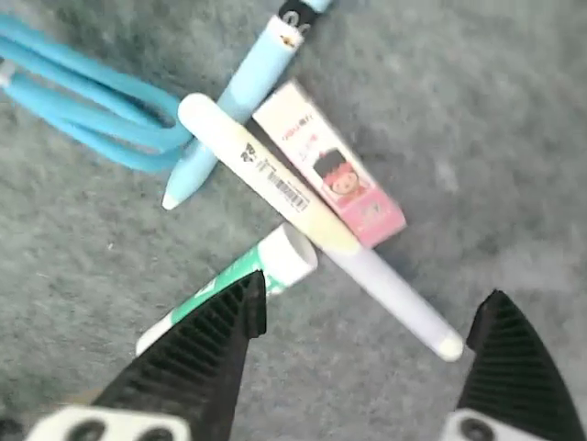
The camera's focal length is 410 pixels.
### depth of pixel (193, 302)
16.3 centimeters

### depth of pixel (114, 125)
11.8 centimeters

### depth of pixel (481, 30)
12.7 centimeters

### depth of pixel (523, 383)
8.7 centimeters

### depth of pixel (279, 236)
14.2 centimeters

### depth of pixel (101, 91)
12.3 centimeters

